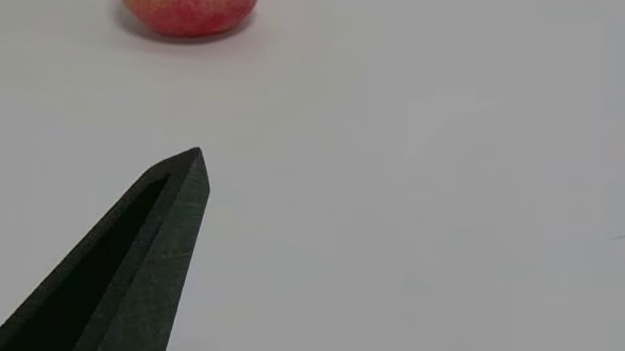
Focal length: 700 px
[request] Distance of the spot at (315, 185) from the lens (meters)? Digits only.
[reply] 0.293
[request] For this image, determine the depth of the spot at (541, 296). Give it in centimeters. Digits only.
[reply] 24.4
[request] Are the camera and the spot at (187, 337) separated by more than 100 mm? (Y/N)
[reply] Y
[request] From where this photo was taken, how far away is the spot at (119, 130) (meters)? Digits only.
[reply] 0.320
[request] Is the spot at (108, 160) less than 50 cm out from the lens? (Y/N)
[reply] Y
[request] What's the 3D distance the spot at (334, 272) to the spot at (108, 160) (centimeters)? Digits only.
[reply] 11.2
